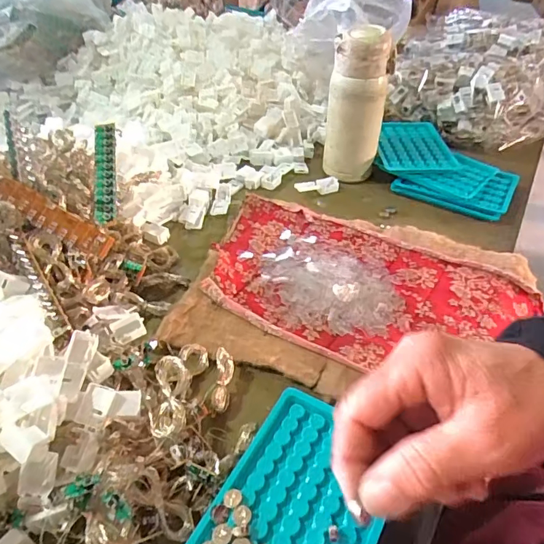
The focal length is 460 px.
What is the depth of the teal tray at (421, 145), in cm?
61.5
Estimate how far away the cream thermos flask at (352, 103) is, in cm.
55.0
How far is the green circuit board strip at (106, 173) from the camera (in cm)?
45.7
